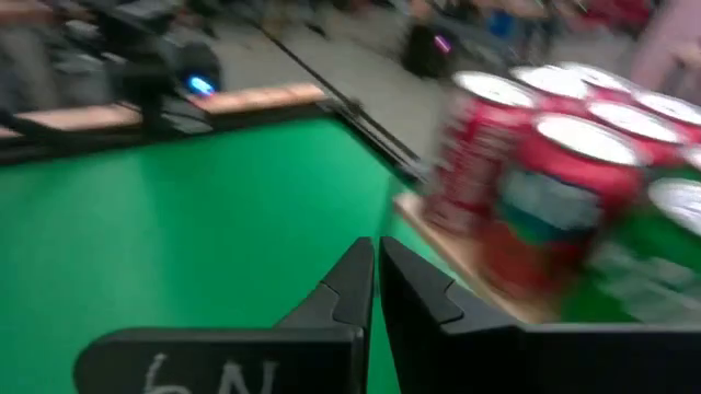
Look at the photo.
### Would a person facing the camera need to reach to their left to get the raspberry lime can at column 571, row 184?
yes

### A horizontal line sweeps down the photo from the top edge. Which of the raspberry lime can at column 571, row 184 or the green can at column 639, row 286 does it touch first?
the raspberry lime can

